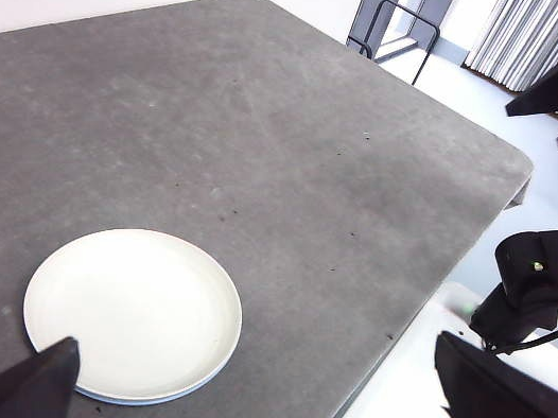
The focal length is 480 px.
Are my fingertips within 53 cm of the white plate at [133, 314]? yes
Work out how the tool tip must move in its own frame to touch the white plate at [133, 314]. left: 13.0 cm, down: 18.0 cm and forward: 32.6 cm
